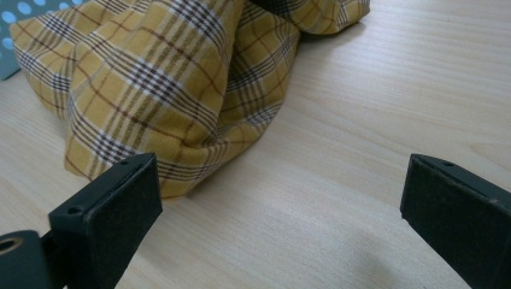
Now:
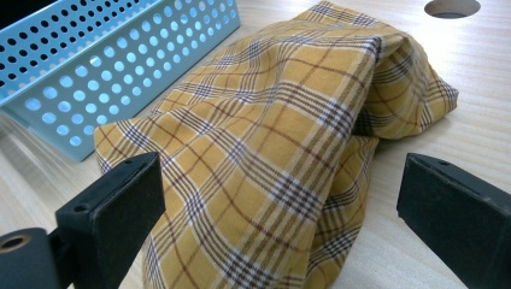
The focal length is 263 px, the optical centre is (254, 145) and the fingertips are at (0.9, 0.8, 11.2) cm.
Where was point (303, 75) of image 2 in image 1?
out of view
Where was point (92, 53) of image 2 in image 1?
out of view
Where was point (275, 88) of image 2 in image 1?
out of view
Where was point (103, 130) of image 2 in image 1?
[20, 24]
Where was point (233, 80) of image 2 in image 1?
out of view
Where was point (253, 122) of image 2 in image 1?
out of view
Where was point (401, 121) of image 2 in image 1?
[316, 8]
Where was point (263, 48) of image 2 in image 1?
out of view
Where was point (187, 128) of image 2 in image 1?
[112, 14]
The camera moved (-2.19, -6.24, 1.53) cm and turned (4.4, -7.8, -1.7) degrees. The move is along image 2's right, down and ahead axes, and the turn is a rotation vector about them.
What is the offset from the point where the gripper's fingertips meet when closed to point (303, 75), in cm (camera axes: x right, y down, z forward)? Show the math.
In image 1: out of view, so can't triangulate
Depth by eye ≈ 10.4 cm
Right of the camera = (x − centre x) × depth / focal length = (303 − 254) × 10.4 / 263 = 1.9 cm
Down from the camera = (y − centre y) × depth / focal length = (75 − 145) × 10.4 / 263 = -2.8 cm
From the fingertips = (right, down, depth) − fingertips = (1.9, -2.8, 10.4) − (0.9, 0.8, 11.2) = (1.0, -3.6, -0.8) cm
If I closed now, would that point be between the fingertips? no
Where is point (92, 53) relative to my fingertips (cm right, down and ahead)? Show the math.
In image 1: out of view, so can't triangulate
Depth by eye ≈ 22.6 cm
Right of the camera ≈ -14.1 cm
Down from the camera ≈ -8.0 cm
From the fingertips = (right, down, depth) − fingertips = (-14.1, -8.0, 22.6) − (0.9, 0.8, 11.2) = (-15.0, -8.8, 11.4) cm
If I closed now, would that point be between the fingertips? no
